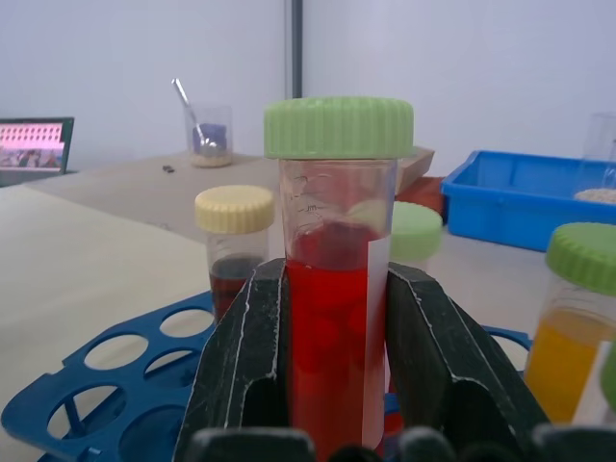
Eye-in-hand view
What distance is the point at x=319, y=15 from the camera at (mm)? 878
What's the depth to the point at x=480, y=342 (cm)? 6.3
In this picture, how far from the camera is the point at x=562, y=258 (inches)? 4.8
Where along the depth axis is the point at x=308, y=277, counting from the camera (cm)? 8.4
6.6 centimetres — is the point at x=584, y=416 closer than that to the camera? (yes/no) no
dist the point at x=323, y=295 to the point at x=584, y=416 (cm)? 11.3
